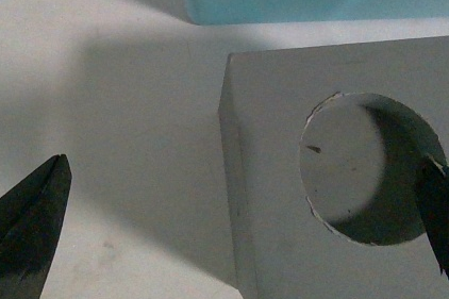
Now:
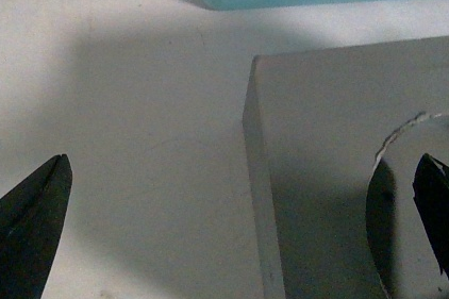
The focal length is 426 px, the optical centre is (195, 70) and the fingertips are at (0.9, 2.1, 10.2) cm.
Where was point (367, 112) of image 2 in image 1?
[301, 91]
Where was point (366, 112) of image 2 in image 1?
[301, 91]
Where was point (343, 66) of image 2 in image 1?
[288, 61]
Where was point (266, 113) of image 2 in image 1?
[235, 91]
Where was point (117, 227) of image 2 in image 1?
[117, 192]
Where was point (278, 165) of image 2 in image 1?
[242, 126]
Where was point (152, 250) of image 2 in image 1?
[145, 210]
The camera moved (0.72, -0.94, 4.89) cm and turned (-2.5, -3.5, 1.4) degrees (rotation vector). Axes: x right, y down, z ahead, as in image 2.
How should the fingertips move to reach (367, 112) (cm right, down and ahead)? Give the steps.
Same point in image 1: (301, 91)
Lens distortion: small
Corrected for the turn = (301, 91) rotated by (2.5, 3.5, -1.4) degrees = (329, 70)
Parallax in y = 70 - 112 = -42 px
Pixels from centre = 70 - 70 = 0 px
Depth = (focal length * move down - pixels from centre * move ahead) / parallax = (426 * (-0.94) - 0 * 4.89) / (-42) = (-400.44 - 0) / (-42) = -400.44 / (-42) = 9.5 cm
Right of the camera = (x - centre x) * depth / focal length = (367 - 195) * 9.5 / 426 = 3.8 cm
Down from the camera = (y - centre y) * depth / focal length = (112 - 70) * 9.5 / 426 = 0.9 cm
From the fingertips = (right, down, depth) - fingertips = (3.8, 0.9, 9.5) - (0.9, 2.1, 10.2) = (2.9, -1.2, -0.7) cm
Between the fingers? maybe
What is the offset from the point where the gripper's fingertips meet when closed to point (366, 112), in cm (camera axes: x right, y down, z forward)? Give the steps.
Same point in image 1: (301, 91)
Lens distortion: small
Corrected for the turn = (301, 91) rotated by (2.5, 3.5, -1.4) degrees = (329, 70)
Parallax in y = 70 - 112 = -42 px
Pixels from centre = 70 - 70 = 0 px
Depth = (focal length * move down - pixels from centre * move ahead) / parallax = (426 * (-0.94) - 0 * 4.89) / (-42) = (-400.44 - 0) / (-42) = -400.44 / (-42) = 9.5 cm
Right of the camera = (x - centre x) * depth / focal length = (366 - 195) * 9.5 / 426 = 3.8 cm
Down from the camera = (y - centre y) * depth / focal length = (112 - 70) * 9.5 / 426 = 0.9 cm
From the fingertips = (right, down, depth) - fingertips = (3.8, 0.9, 9.5) - (0.9, 2.1, 10.2) = (2.9, -1.2, -0.7) cm
Between the fingers? maybe
